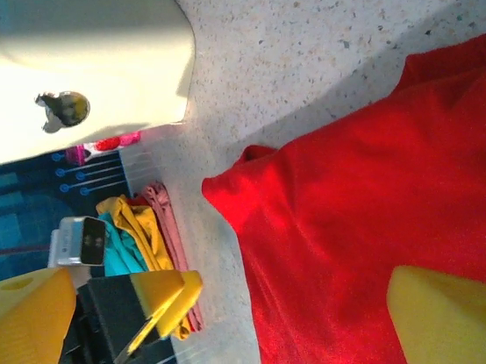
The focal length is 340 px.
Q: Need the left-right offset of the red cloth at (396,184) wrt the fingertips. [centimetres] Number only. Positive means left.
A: -6.4
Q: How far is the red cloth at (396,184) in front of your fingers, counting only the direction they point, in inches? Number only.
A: 1.8
